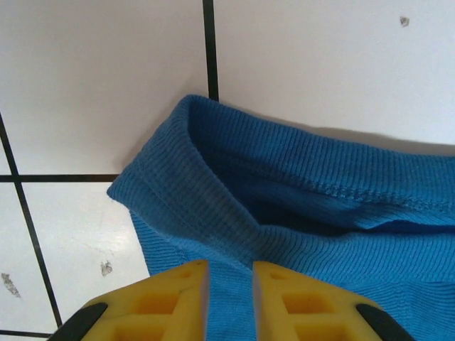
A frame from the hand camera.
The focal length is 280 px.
(1) Approach-axis distance from fingertips to the white tile at (86, 232), please. A rough figure will do. Don't use digits.
Solution: four centimetres
(2) Is the blue cloth at (382, 237) beyond where the jaws end up after a 3 centimetres advance along their pointing direction? Yes or no?
Solution: no
(3) Follow the gripper's pointing line: does it get within 5 centimetres of the white tile at (86, 232)? Yes or no?
Solution: no
